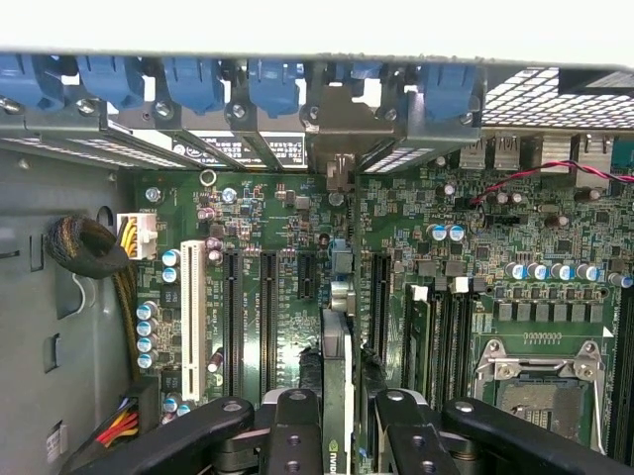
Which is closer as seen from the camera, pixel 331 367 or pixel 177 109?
pixel 177 109

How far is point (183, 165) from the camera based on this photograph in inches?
7.68

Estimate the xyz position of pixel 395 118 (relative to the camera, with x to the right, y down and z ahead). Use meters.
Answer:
(0.021, -0.033, 0.105)

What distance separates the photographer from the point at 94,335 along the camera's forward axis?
0.621 ft

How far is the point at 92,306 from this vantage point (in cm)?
18.7

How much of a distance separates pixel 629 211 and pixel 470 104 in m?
0.179

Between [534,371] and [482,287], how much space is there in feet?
0.216

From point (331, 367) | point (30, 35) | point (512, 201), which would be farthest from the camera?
point (512, 201)

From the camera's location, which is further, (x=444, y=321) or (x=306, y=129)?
(x=444, y=321)

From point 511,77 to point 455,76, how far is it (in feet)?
0.124

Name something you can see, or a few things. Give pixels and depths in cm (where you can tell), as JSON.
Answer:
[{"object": "RAM sockets", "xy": [436, 341], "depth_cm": 22.0}, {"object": "gpu", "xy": [337, 396]}]

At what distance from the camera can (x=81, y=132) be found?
10.6 cm

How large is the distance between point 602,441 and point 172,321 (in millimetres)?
259

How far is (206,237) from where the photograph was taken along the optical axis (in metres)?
0.214

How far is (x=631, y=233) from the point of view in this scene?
0.218 meters

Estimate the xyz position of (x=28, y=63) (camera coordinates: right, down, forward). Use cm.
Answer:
(-6.6, -4.1, 8.8)

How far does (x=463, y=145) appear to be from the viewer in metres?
0.111

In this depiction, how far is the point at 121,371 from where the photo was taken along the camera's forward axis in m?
0.212
